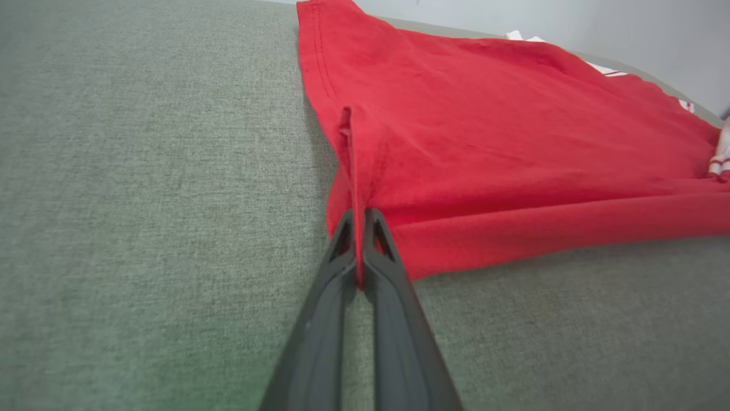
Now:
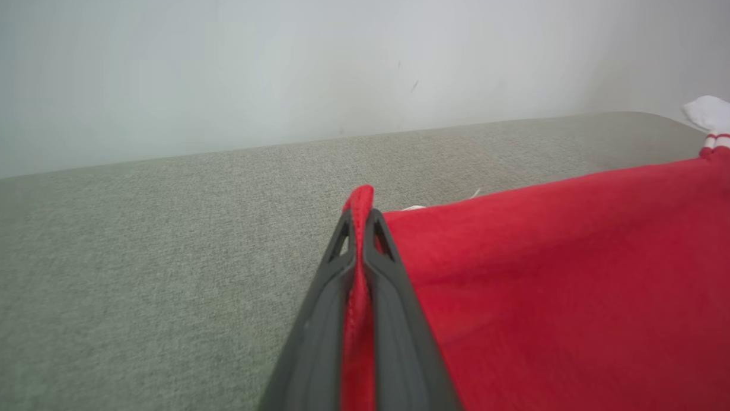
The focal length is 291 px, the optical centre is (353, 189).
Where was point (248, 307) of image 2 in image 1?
[260, 33]
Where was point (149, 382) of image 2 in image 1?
[206, 41]
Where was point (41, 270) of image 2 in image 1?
[143, 8]
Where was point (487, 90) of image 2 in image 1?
[481, 6]
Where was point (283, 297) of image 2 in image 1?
[280, 34]
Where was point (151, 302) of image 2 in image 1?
[207, 24]
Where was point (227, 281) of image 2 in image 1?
[250, 25]
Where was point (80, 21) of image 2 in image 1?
out of view
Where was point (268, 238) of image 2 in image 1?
[277, 19]
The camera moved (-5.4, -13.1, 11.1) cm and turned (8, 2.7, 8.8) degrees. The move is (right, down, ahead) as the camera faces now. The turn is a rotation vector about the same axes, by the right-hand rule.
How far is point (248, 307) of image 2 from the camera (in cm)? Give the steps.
Match in image 1: (260, 33)
Lens distortion: small
Without the rotation = (260, 33) rotated by (-8, -2.7, -8.8) degrees = (232, 96)
Shift in y = 96 - 307 = -211 px
Pixels from centre = 96 - 189 = -93 px
Depth = (focal length * move down - pixels from centre * move ahead) / shift = (291 * (-13.1) - (-93) * 11.1) / (-211) = (-3812.1 - (-1032.3)) / (-211) = -2779.8 / (-211) = 13.2 cm
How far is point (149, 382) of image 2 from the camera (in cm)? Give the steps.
Match in image 1: (206, 41)
Lens distortion: too large to triangulate
Estimated depth ≈ 10.3 cm
